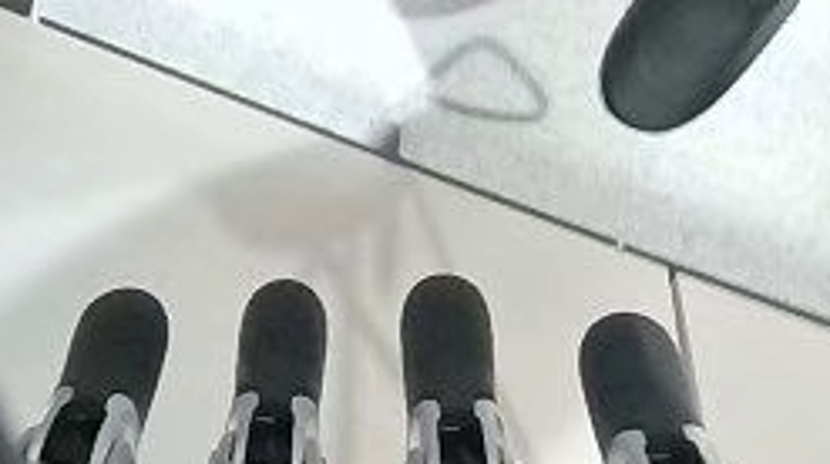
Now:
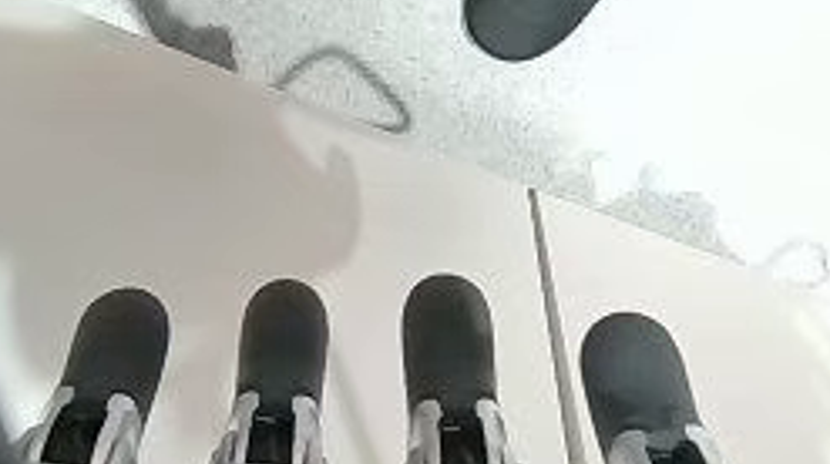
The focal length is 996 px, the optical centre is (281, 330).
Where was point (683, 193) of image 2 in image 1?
out of view
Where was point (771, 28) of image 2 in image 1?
out of view
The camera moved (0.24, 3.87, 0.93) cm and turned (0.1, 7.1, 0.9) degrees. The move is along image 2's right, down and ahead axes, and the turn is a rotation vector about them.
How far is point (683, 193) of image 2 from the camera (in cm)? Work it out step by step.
Match in image 1: out of view, so can't triangulate
Depth by eye: about 52.7 cm
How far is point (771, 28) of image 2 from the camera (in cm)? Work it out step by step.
Match in image 1: out of view, so can't triangulate
Depth by eye: about 49.6 cm
